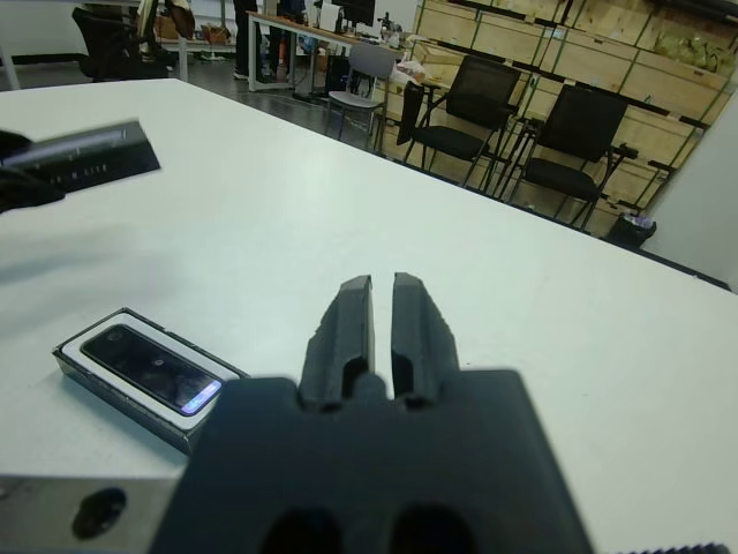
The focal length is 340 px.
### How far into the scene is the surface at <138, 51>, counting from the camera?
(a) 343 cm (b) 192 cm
(b) 192 cm

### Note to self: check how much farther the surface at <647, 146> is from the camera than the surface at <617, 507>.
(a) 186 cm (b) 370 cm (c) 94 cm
(a) 186 cm

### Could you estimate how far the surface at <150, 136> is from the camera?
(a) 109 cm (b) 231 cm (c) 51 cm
(c) 51 cm

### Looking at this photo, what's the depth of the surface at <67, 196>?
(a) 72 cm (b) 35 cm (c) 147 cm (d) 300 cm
(b) 35 cm

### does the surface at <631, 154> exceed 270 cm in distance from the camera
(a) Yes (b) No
(b) No

